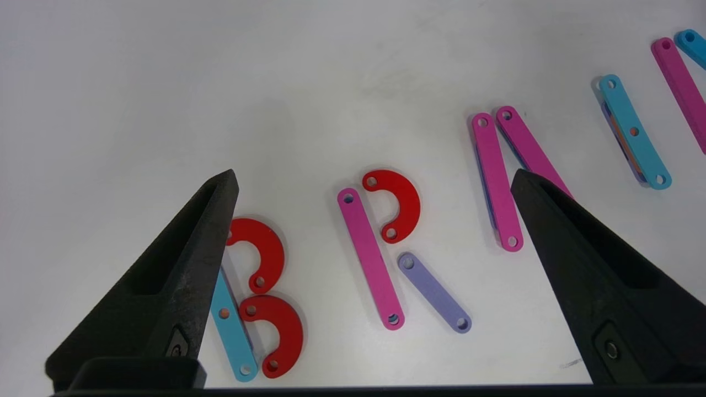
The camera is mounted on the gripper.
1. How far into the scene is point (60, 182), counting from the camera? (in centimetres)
roughly 32.3 cm
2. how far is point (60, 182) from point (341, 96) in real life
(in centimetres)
roughly 27.0 cm
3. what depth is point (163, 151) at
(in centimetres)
roughly 32.9 cm
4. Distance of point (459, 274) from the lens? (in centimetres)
roughly 32.4 cm
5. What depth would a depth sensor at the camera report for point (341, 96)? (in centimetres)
roughly 34.1 cm
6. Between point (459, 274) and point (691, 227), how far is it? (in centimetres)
roughly 22.9 cm
